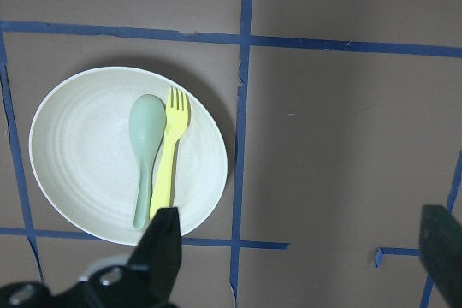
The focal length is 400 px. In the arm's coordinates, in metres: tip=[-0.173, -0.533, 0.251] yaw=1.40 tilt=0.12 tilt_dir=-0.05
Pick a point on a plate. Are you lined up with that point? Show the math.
Plate: at (79, 158)
Spot straight below the gripper: (283, 76)
Offset right in the picture ≈ -0.217 m
Offset up in the picture ≈ -0.084 m
Picture right, in the arm's axes = (cos(yaw), sin(yaw)) = (cos(1.40), sin(1.40)) = (0.170, 0.985)
Picture up, in the arm's axes = (-sin(yaw), cos(yaw)) = (-0.985, 0.170)
Move = offset right × picture right + offset up × picture up = -0.217 × (0.170, 0.985) + (-0.084) × (-0.985, 0.170) = (0.046, -0.228) m
Goal = tip + move = (-0.173, -0.533) + (0.046, -0.228) = (-0.127, -0.761) m
Length of the move = √(0.046² + (-0.228)²) = 0.233 m
Lined up (within 0.02 m)? 0.233 ≥ 0.02, so no
